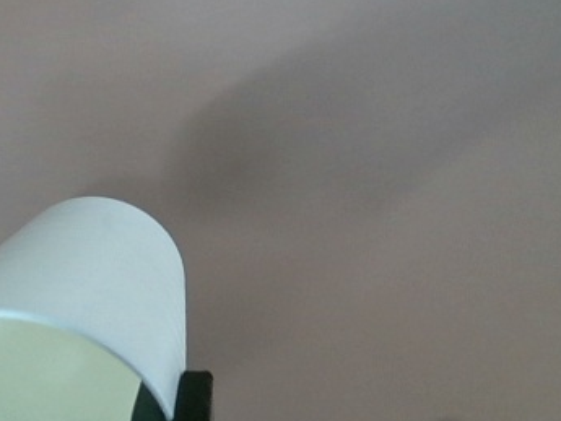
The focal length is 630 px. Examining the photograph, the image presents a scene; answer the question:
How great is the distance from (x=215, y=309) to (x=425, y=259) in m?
0.099

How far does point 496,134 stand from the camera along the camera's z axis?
11.15 inches

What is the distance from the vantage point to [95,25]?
253 millimetres

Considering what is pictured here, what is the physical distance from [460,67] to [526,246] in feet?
0.291

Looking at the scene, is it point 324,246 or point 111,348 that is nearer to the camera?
point 111,348

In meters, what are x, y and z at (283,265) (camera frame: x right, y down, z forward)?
(0.001, 0.025, 0.291)

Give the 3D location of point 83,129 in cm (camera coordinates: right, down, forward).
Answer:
(-8.5, -3.5, 26.5)

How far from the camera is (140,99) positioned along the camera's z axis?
0.264 metres

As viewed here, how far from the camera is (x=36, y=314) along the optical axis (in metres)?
0.127

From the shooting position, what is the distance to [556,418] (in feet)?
1.074

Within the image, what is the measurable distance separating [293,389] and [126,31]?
18.4 cm

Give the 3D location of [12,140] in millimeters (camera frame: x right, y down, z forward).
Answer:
(-117, -30, 263)

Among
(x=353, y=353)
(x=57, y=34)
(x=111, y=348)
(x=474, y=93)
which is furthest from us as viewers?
(x=353, y=353)

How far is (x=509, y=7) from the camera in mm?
268

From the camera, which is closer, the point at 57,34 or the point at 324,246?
the point at 57,34

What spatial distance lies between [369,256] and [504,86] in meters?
0.094

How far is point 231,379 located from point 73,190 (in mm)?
117

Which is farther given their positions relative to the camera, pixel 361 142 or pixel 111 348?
pixel 361 142

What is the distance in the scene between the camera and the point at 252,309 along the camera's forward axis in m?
0.296

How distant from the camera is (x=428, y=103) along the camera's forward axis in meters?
0.276

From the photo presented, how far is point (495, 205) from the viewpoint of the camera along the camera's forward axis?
29.3 cm

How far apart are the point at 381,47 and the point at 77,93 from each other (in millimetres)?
131

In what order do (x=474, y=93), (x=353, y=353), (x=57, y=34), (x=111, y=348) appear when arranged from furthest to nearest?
(x=353, y=353) → (x=474, y=93) → (x=57, y=34) → (x=111, y=348)
